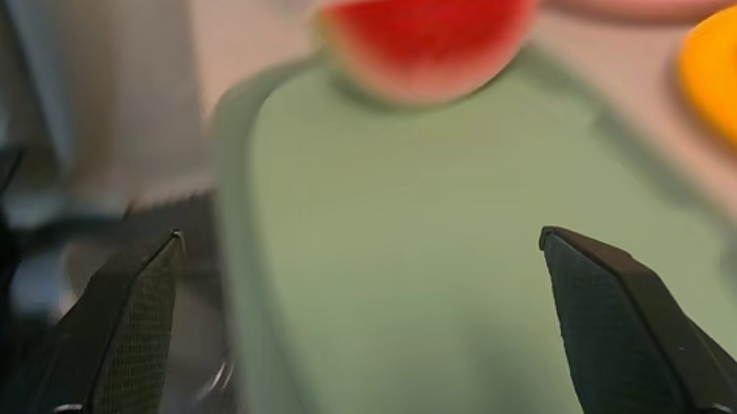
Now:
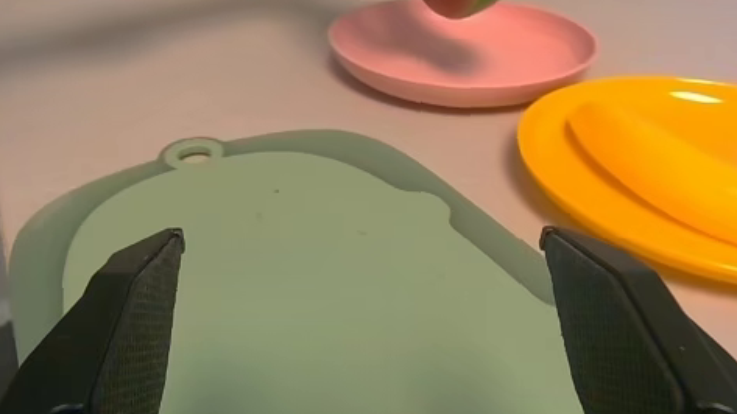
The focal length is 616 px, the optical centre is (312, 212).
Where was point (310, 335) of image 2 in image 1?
[444, 212]
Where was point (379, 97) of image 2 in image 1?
[546, 5]
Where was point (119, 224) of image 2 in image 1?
[293, 106]
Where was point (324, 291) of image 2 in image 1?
[462, 178]
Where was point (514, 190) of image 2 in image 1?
[668, 106]
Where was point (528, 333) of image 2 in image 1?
[647, 235]
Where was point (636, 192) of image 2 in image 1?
out of view
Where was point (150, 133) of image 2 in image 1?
hidden
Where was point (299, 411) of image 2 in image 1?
[426, 268]
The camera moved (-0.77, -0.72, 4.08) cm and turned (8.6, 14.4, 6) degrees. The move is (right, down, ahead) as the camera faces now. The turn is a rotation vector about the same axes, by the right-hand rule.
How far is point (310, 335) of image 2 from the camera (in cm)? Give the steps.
Same point in image 1: (444, 212)
Lens distortion: small
Corrected for the turn = (444, 212) rotated by (-8.6, -14.4, -6) degrees = (292, 299)
Disparity in y = 299 − 335 = -36 px
Pixels from centre = 299 − 212 = 87 px
Depth = (focal length × move down − pixels from centre × move ahead) / disparity = (616 × (-0.72) − 87 × 4.08) / (-36) = (-443.52 − 354.96) / (-36) = -798.48 / (-36) = 22.2 cm
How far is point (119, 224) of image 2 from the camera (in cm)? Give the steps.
Same point in image 1: (293, 106)
Lens distortion: small
Corrected for the turn = (293, 106) rotated by (-8.6, -14.4, -6) degrees = (128, 208)
Disparity in y = 208 − 224 = -16 px
Pixels from centre = 208 − 212 = -4 px
Depth = (focal length × move down − pixels from centre × move ahead) / disparity = (616 × (-0.72) − (-4) × 4.08) / (-16) = (-443.52 − (-16.32)) / (-16) = -427.2 / (-16) = 26.7 cm
